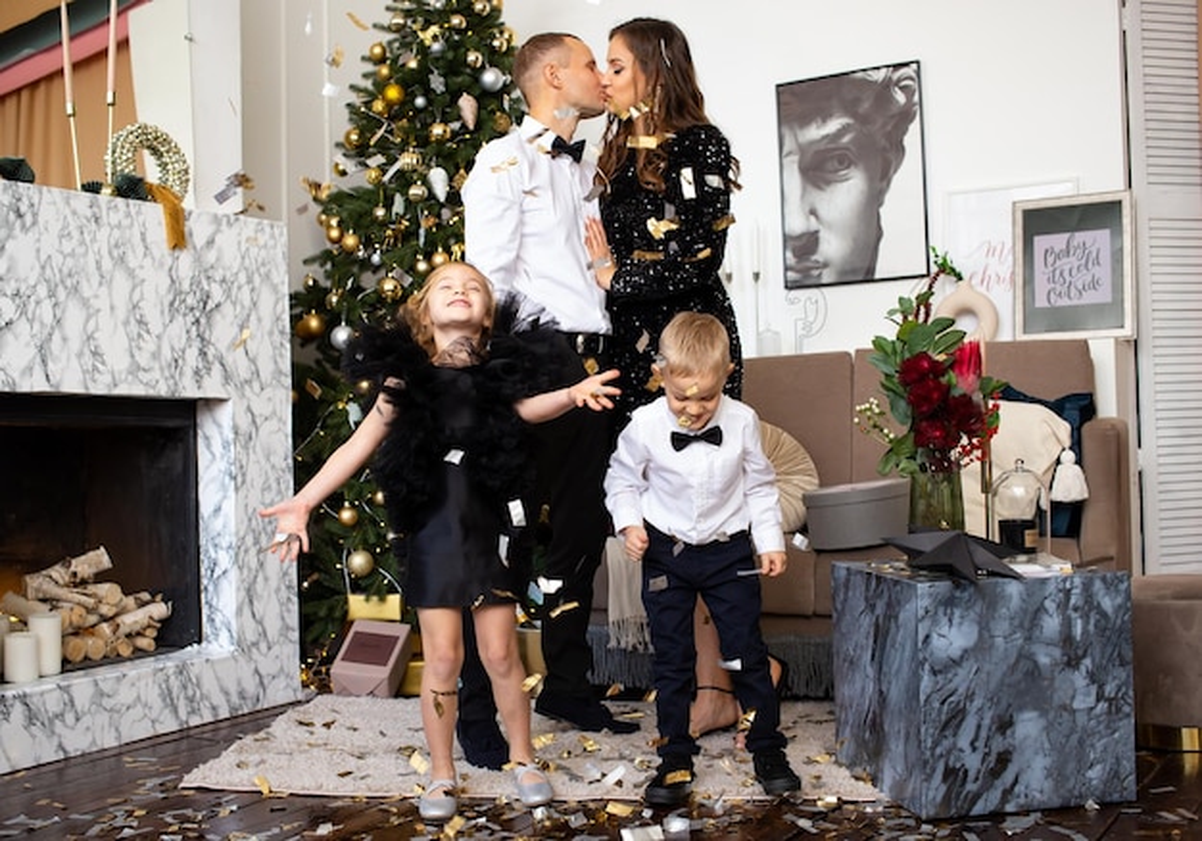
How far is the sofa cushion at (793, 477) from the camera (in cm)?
391.2
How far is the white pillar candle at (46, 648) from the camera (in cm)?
332.0
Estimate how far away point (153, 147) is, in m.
3.685
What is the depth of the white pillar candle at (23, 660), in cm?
322.5
